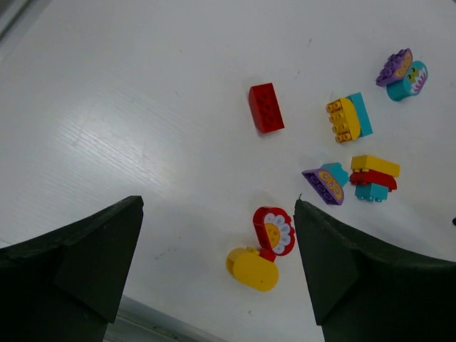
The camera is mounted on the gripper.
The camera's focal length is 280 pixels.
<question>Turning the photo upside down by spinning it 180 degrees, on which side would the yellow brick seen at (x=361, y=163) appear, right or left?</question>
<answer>Left</answer>
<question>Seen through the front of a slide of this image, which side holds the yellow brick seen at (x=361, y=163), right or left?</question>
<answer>Right</answer>
